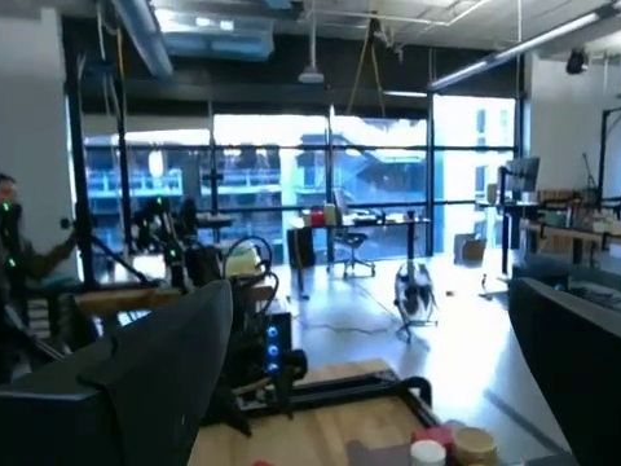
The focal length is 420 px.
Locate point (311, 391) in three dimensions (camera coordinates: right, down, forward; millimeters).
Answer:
(3, 335, 895)

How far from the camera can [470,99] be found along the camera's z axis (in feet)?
16.789

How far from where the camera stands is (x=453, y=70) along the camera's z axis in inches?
199.66

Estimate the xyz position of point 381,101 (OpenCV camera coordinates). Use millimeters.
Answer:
(846, -1564, 4973)

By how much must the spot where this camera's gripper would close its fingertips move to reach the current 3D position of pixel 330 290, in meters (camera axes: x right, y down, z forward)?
(0.211, 0.614, 4.551)

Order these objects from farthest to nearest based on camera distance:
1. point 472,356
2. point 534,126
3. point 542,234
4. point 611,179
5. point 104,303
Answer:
1. point 534,126
2. point 611,179
3. point 542,234
4. point 472,356
5. point 104,303

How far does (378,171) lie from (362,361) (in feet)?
13.731

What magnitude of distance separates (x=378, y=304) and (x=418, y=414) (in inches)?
132.97

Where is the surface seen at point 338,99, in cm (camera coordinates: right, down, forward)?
(33.1, -155.8, 489.4)

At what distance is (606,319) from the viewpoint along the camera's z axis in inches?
3.00

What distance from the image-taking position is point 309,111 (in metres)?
4.857

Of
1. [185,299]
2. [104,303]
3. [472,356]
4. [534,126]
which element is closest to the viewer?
[185,299]

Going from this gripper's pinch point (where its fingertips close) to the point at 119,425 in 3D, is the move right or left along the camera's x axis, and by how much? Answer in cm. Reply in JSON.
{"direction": "left", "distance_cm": 4.7}

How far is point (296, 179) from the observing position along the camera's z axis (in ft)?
15.997

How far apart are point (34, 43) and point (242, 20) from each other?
181.0cm

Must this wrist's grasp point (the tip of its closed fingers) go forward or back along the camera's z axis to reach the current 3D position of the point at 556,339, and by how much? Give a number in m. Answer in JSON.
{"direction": "back", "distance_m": 0.023}

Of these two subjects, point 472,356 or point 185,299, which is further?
point 472,356

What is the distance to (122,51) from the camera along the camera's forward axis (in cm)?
441.1

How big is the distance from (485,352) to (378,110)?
3.085m

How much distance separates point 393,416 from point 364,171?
436.4 centimetres

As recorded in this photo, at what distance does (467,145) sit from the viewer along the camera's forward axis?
16.870ft

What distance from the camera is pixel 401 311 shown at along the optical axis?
3630 mm

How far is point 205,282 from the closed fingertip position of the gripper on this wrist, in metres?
0.805

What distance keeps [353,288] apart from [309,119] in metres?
1.984

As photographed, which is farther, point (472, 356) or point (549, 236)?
point (549, 236)

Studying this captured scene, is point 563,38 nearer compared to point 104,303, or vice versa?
point 104,303

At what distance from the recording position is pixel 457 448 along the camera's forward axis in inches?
21.12
